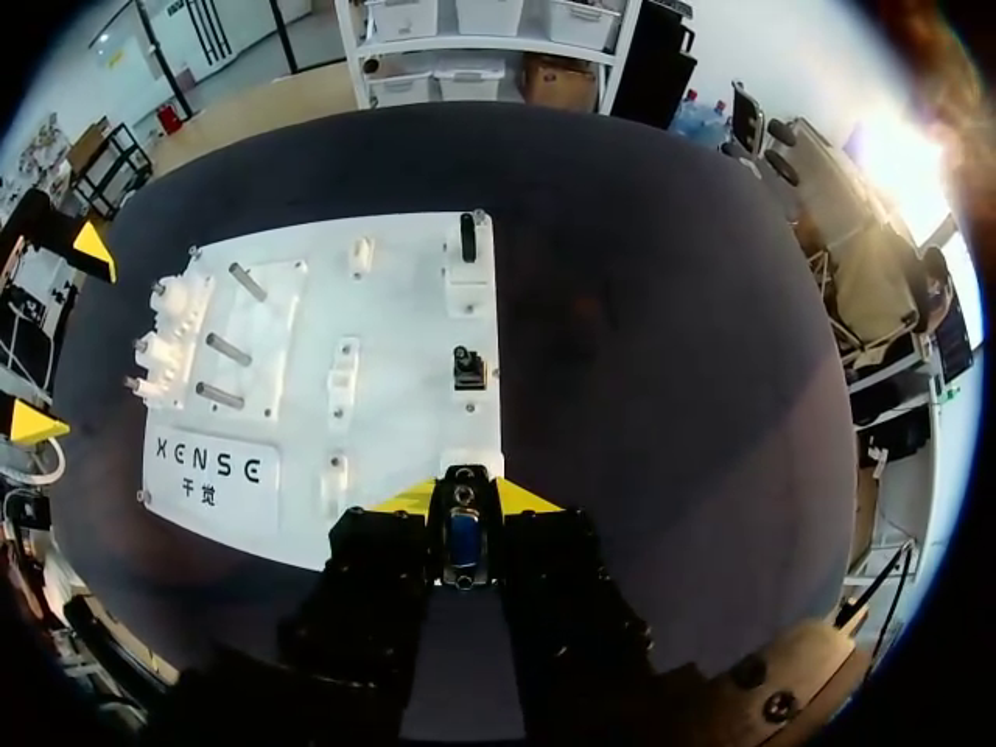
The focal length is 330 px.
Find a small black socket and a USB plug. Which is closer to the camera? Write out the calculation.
Small black socket: pixel (469, 369), depth ≈ 17.1 cm
USB plug: pixel (458, 537), depth ≈ 8.5 cm
Depths: 8.5 < 17.1
Closer: USB plug
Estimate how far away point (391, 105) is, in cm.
109.3
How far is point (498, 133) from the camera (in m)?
0.286
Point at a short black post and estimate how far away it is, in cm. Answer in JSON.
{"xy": [467, 237], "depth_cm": 17.5}
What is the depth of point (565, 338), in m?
0.207
